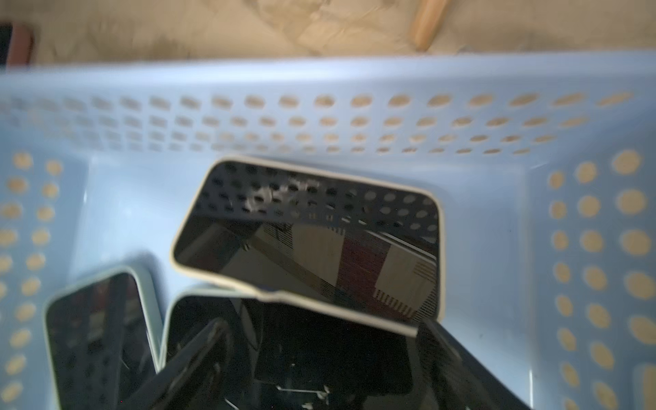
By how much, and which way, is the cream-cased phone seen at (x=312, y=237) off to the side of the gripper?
0.8 cm left
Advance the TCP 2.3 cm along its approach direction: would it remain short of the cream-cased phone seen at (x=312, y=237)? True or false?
True
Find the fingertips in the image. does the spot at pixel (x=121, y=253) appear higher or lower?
Higher
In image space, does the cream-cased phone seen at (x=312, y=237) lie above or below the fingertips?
Above
